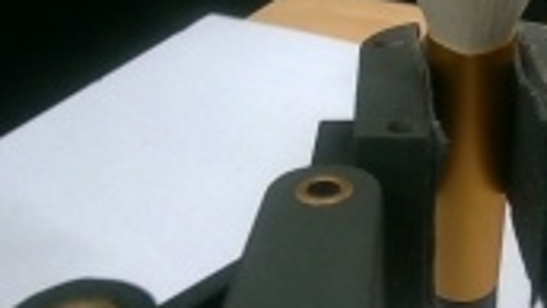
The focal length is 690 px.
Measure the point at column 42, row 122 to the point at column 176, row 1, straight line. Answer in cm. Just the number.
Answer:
79.0
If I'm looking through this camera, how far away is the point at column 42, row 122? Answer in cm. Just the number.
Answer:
57.3
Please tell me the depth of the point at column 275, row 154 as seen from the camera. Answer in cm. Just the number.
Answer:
45.1
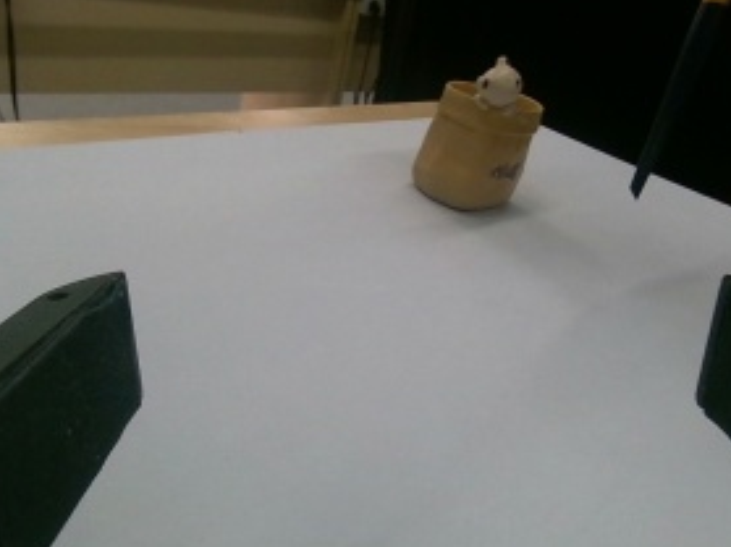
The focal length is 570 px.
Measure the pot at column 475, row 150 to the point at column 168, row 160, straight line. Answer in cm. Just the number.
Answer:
21.2
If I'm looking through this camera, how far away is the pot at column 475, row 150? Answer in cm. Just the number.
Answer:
40.0
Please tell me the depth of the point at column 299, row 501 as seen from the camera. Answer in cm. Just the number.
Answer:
18.5
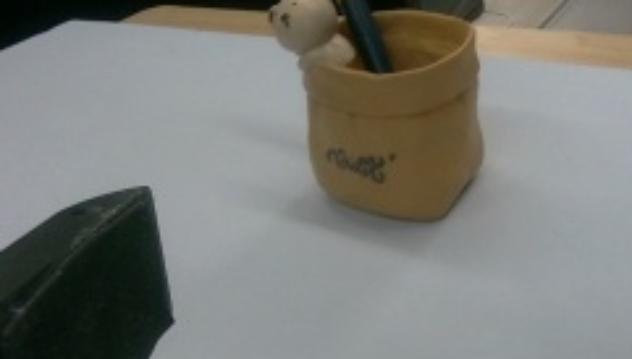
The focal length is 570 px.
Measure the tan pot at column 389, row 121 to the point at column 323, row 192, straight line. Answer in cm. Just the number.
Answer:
7.8
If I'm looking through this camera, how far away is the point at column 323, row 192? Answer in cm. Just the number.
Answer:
30.6
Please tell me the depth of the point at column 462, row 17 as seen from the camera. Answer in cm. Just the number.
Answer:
208.7
